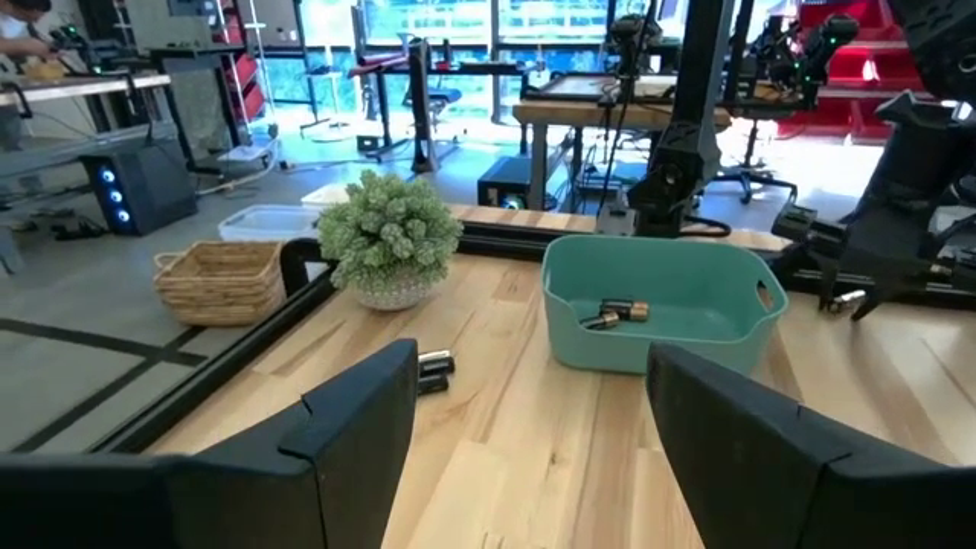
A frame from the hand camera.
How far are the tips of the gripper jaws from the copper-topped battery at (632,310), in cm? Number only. 43
